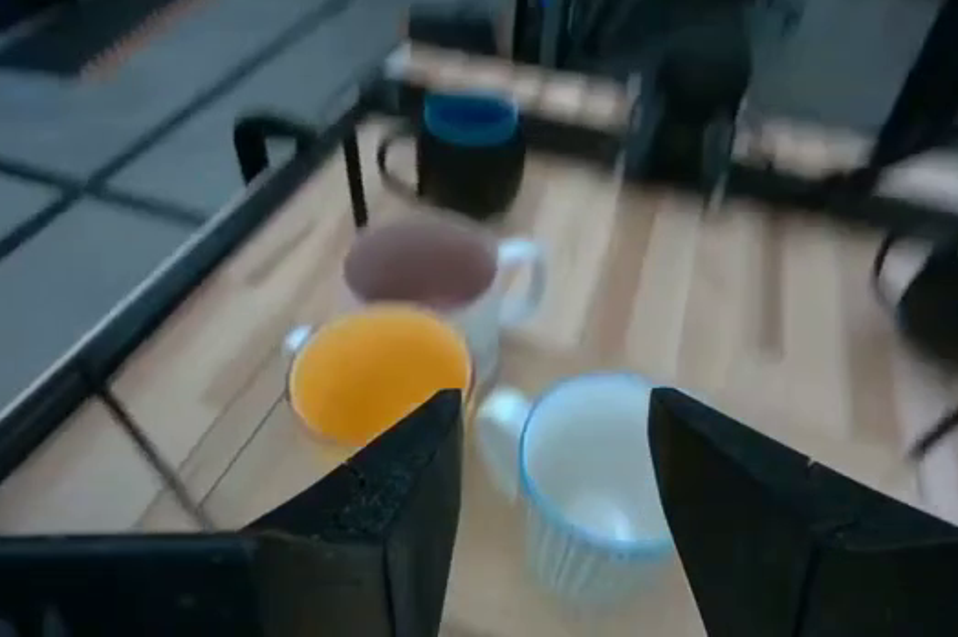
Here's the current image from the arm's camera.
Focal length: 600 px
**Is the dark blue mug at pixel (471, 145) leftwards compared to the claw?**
yes

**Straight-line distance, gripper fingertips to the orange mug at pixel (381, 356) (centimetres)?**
~20.2 cm

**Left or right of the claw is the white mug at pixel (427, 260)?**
left

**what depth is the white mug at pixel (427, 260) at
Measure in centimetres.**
~38.9 cm

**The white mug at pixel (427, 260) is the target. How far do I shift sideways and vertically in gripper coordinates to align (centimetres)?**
left by 6.1 cm, then down by 4.5 cm

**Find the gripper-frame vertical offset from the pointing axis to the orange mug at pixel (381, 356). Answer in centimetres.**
down by 6.7 cm

